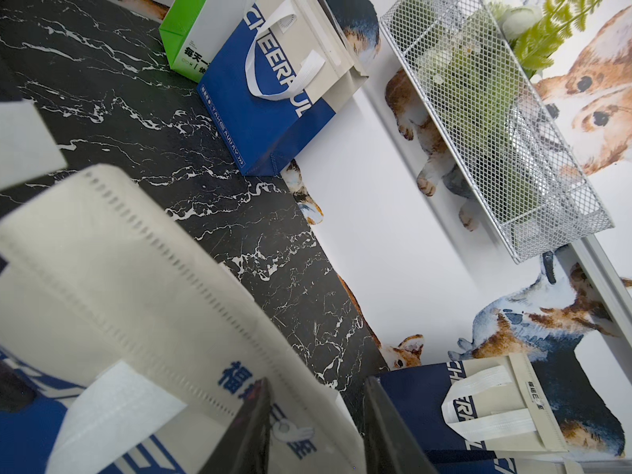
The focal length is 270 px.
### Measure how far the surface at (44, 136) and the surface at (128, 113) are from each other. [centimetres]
38.2 cm

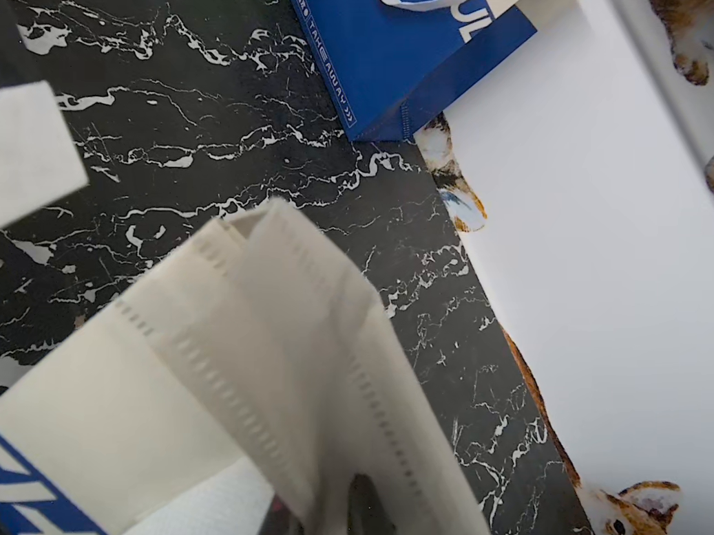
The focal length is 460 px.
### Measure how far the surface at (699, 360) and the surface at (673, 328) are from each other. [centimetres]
3.6 cm

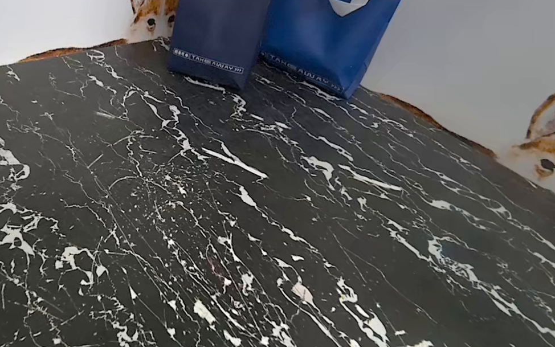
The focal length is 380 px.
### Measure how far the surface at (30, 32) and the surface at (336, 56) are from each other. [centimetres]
44.6 cm

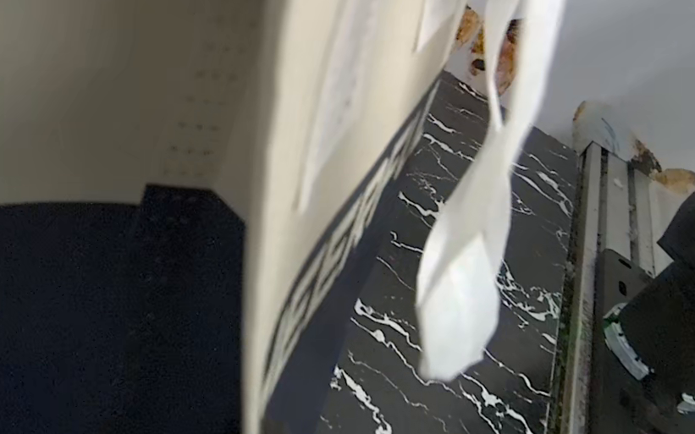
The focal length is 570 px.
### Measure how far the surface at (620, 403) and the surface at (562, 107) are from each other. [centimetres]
37.5 cm

